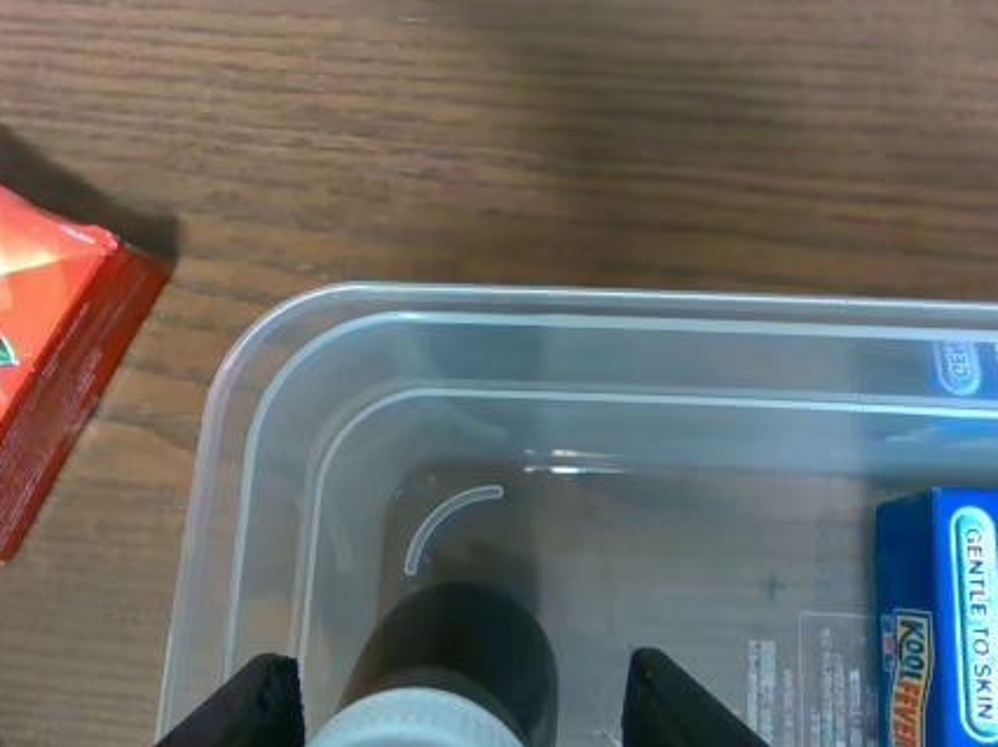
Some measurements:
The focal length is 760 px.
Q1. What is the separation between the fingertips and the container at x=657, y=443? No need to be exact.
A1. About 0.11 metres.

